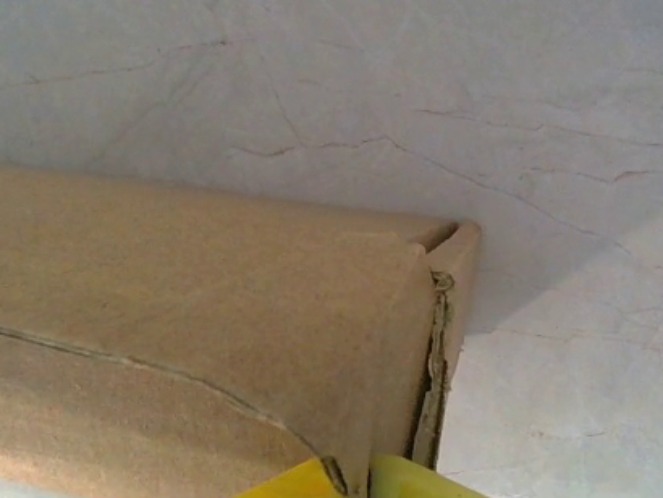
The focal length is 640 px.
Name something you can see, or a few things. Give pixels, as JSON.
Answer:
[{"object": "box", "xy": [135, 330]}]

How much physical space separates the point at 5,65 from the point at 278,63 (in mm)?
138

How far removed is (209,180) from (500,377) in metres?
0.149

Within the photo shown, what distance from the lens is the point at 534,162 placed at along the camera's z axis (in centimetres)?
24.4

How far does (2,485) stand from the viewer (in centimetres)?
32.3

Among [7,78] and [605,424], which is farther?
[7,78]

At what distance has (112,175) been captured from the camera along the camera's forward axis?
0.294 metres

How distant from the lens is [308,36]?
26.5 centimetres

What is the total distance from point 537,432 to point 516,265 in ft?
0.221

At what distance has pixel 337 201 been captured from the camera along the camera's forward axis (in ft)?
0.875

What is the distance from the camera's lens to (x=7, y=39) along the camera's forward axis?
0.305 m

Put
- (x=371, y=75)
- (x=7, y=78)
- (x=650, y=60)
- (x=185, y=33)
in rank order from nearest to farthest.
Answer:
(x=650, y=60), (x=371, y=75), (x=185, y=33), (x=7, y=78)

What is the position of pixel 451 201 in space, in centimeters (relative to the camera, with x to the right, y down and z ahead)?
(4.8, -1.9, 25.3)

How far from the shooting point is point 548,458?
250 mm

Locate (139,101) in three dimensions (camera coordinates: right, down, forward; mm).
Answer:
(-86, -66, 288)

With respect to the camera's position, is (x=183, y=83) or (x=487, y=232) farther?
(x=183, y=83)

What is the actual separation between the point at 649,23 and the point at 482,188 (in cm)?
8.5

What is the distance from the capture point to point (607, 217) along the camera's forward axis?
0.782 ft
